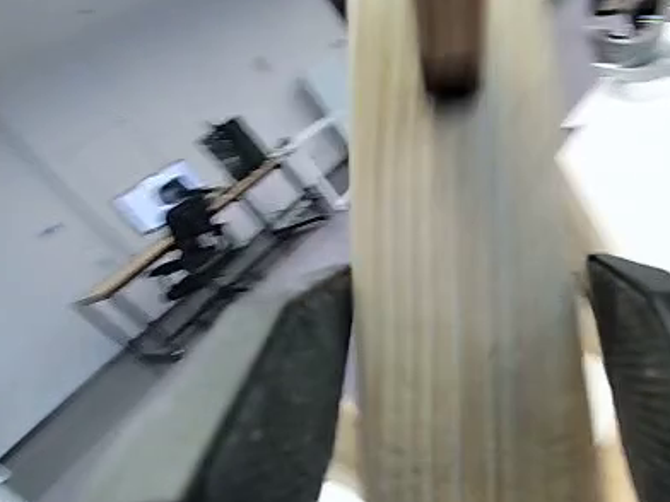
The leg near x=462, y=330 sits 0.084 m from the camera.
Judging by eye, the spot at x=515, y=356 is 0.081 m from the camera.
Relative to the camera, the spot at x=486, y=248 sits at a depth of 0.087 m.
The distance from the spot at x=317, y=361 to the leg near x=462, y=330 is 0.024 m.
In camera coordinates, the spot at x=385, y=304 has a depth of 0.090 m.
The 3D distance between the spot at x=470, y=446 and the spot at x=385, y=304 comes to 0.027 m.
From the viewpoint of this photo, the spot at x=317, y=361 is 0.082 m away.
The camera sees the spot at x=320, y=386 at a depth of 0.082 m.
